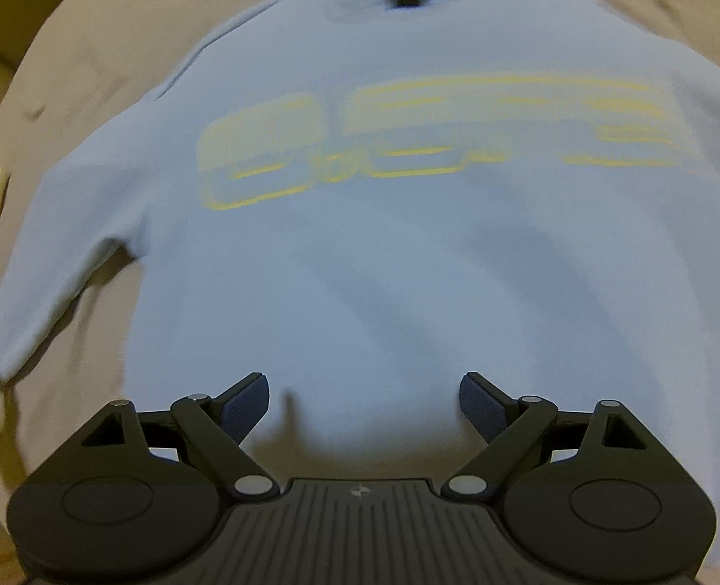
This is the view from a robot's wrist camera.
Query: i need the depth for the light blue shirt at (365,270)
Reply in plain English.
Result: The depth of the light blue shirt at (365,270) is 0.199 m.
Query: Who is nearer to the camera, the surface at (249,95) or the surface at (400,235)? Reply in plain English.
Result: Of the surface at (249,95) and the surface at (400,235), the camera is closer to the surface at (400,235).
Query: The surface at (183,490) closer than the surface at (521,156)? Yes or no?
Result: yes
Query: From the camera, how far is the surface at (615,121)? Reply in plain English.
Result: The camera sees the surface at (615,121) at a depth of 0.183 m.
